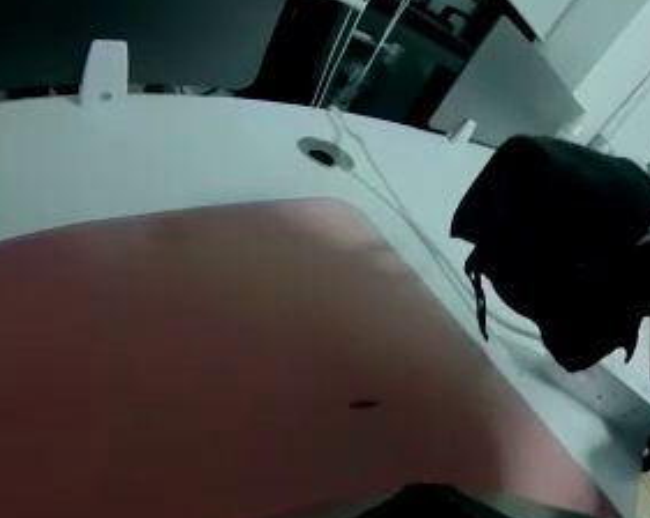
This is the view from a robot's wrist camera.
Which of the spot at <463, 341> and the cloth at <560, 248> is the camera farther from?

the spot at <463, 341>

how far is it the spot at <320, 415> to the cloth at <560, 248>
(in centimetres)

14.0 centimetres

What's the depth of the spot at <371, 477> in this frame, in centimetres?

14.8 centimetres

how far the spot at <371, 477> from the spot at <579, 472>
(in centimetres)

17.2 centimetres

